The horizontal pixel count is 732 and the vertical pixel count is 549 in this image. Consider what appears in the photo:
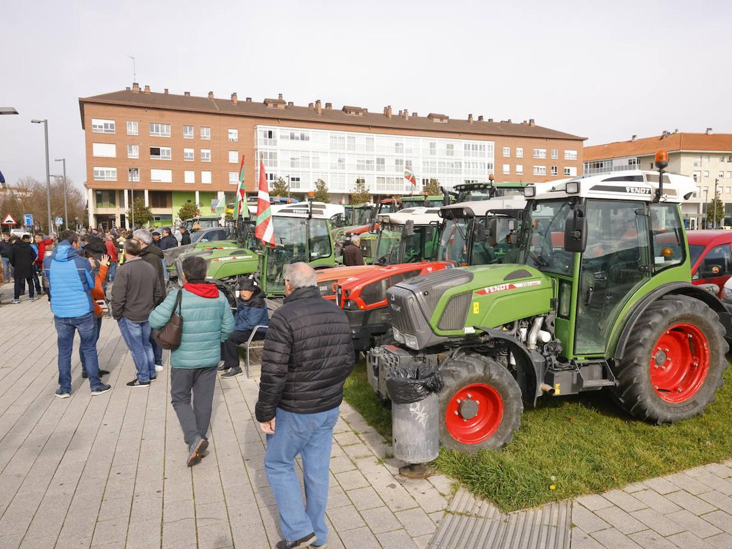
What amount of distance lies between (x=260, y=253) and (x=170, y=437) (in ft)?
20.1

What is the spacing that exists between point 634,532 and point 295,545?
2391mm

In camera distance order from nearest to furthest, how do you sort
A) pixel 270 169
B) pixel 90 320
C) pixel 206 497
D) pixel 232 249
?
pixel 206 497
pixel 90 320
pixel 232 249
pixel 270 169

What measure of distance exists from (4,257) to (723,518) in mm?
20791

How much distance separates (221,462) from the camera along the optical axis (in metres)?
5.02

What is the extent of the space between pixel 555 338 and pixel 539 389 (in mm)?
549

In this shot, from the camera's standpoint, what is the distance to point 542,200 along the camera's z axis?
580cm

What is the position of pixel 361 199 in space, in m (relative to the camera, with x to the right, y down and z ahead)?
(-0.40, -7.24, 51.39)

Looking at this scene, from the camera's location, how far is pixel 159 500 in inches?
172

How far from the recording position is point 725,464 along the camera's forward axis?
473cm

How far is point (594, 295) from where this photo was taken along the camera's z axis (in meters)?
5.34

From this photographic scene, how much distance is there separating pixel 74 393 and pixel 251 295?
2653 mm

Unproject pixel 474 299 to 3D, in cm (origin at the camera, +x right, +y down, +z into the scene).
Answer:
(104, 23, 508)

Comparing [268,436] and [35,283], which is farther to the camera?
[35,283]

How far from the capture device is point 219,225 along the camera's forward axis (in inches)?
1020

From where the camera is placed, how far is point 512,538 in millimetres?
3783

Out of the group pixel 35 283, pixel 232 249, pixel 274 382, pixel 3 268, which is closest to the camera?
pixel 274 382

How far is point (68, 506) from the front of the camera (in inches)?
169

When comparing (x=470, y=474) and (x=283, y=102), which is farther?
(x=283, y=102)

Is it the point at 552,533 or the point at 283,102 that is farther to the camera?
the point at 283,102

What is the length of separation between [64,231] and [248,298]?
103 inches

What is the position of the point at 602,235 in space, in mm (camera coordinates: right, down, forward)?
(2378, -391, 5337)

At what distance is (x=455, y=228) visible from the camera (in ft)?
27.6
